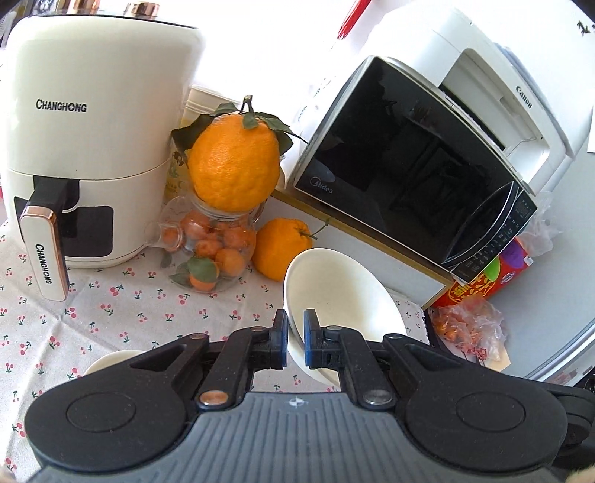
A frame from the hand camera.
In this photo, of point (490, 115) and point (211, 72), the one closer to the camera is point (490, 115).
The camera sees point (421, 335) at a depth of 51.3 cm.
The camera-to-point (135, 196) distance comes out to 24.9 cm.
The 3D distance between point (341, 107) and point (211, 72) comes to 42.5 cm.
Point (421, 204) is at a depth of 43.4 cm.
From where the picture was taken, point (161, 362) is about 7.7 cm away.
